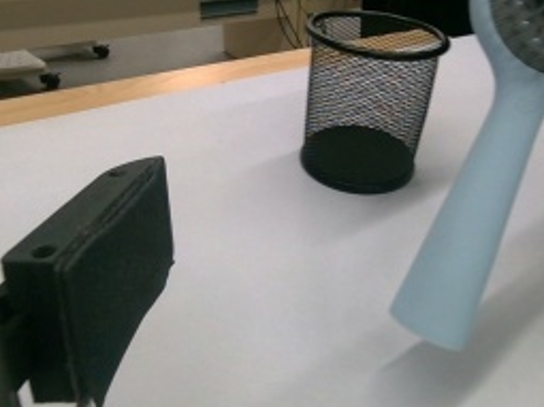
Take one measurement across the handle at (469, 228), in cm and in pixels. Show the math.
True size ≈ 10.5 cm
Opposite edges: (423, 338), (530, 88)
Size in pixels = √((530 − 423)² + (338 − 88)²) = 272 px
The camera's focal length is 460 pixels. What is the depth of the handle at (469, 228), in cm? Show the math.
Depth = focal length × true size / size in pixels = 460 × 10.5 / 272 = 17.8 cm
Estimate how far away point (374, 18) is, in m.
0.324
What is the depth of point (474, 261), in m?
0.174
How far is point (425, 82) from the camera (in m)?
0.280
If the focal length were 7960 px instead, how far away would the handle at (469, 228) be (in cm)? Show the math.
Depth = focal length × true size / size in pixels = 7960 × 10.5 / 272 = 307.3 cm
